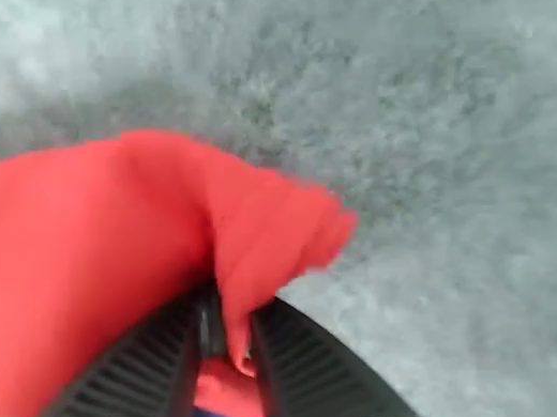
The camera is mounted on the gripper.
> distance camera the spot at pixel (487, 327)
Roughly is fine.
The depth is 14 cm.
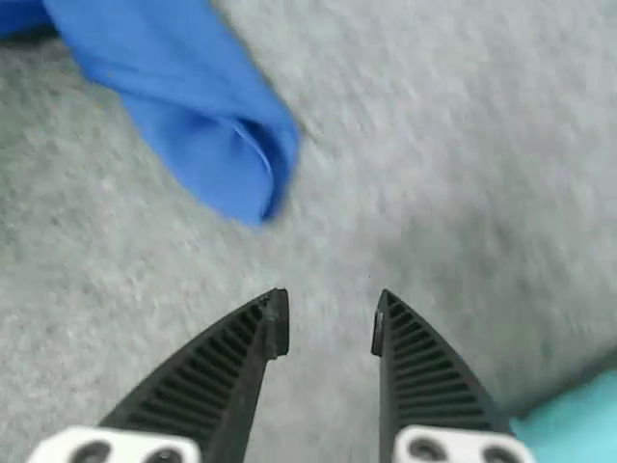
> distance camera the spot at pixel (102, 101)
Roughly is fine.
The depth is 22 cm.
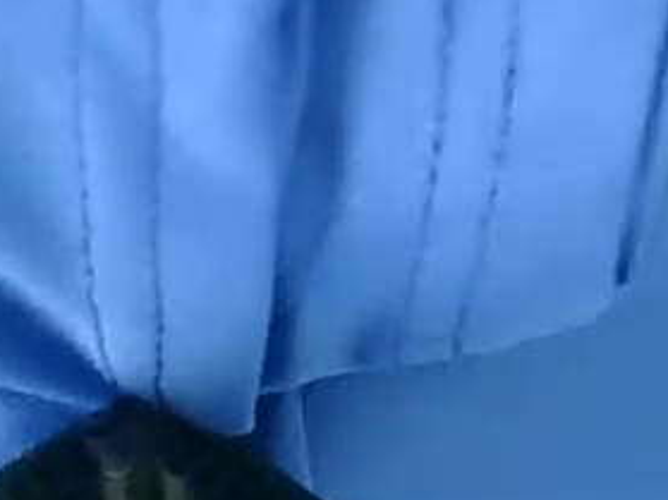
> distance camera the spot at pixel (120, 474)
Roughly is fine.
The depth is 12 cm.
